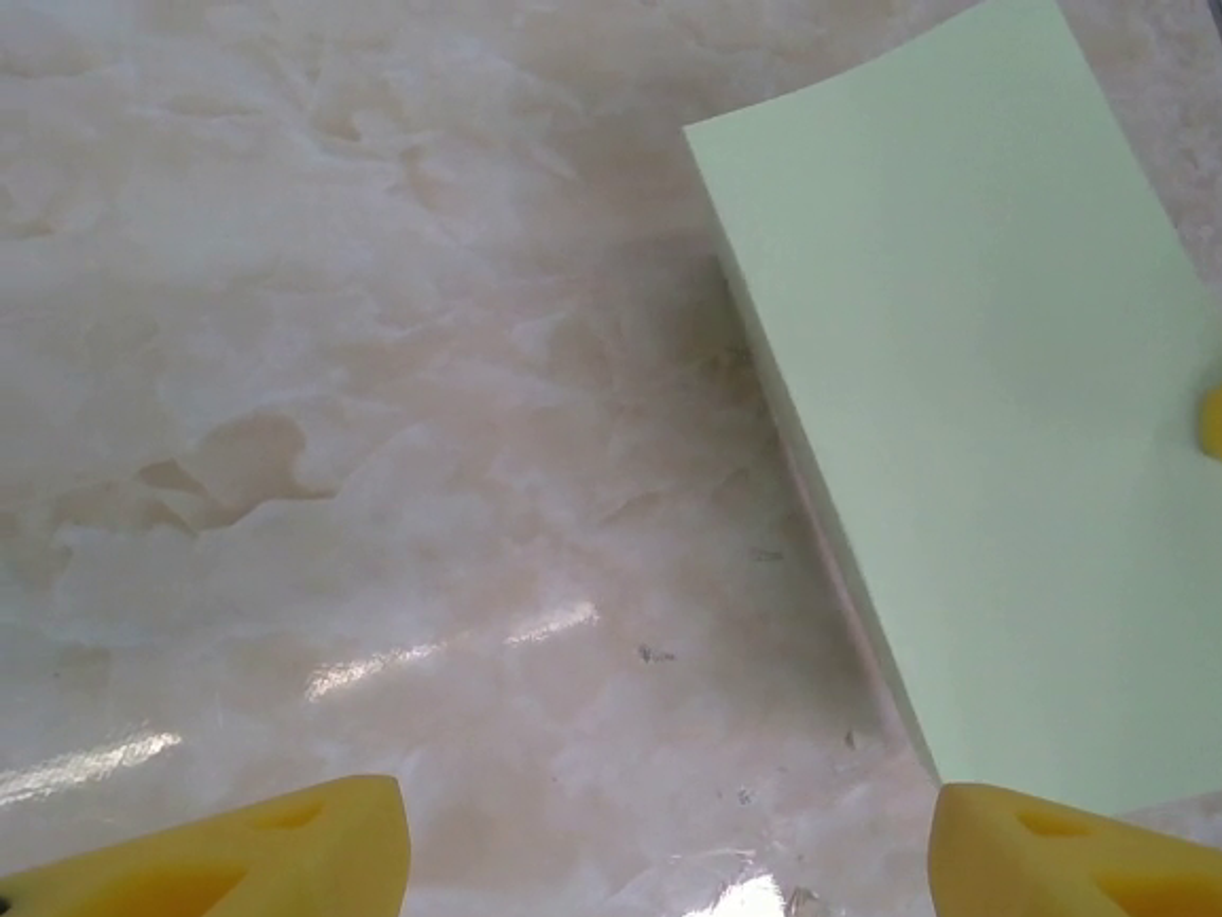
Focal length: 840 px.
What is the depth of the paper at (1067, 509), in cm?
20.3
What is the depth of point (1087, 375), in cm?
20.0
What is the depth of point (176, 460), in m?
0.212
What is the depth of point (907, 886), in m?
0.285
